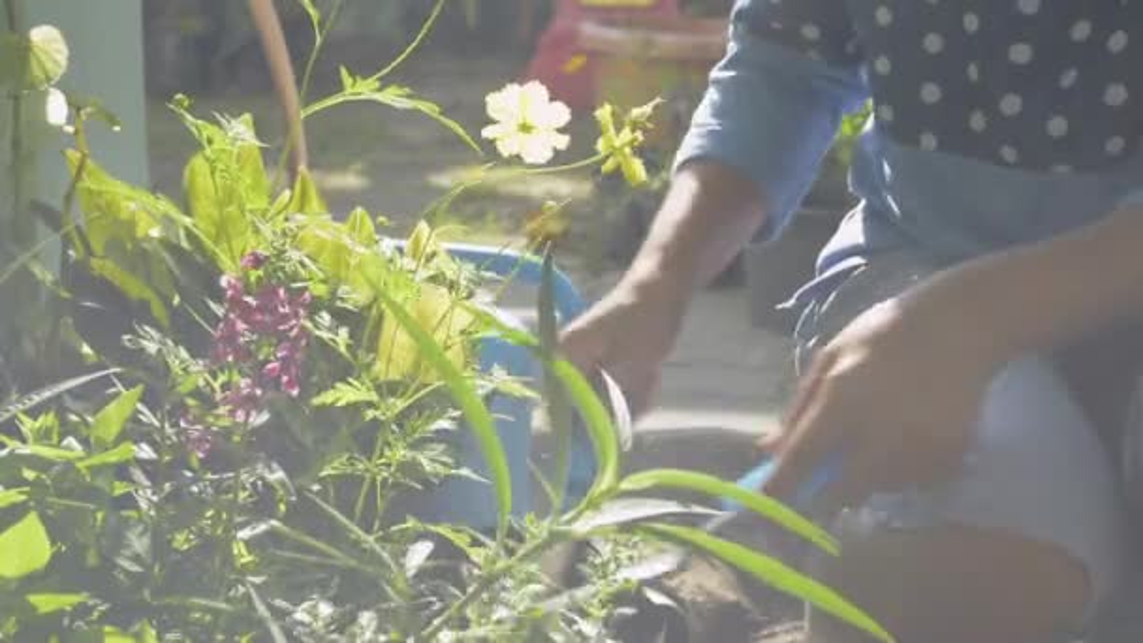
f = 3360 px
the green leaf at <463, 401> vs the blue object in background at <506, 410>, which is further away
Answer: The blue object in background
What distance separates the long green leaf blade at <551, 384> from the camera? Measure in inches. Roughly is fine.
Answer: 68in
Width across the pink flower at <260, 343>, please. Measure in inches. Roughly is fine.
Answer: 2in
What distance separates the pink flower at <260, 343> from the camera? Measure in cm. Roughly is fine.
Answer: 193cm
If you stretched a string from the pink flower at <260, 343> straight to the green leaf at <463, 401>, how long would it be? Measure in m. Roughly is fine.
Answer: 0.31m
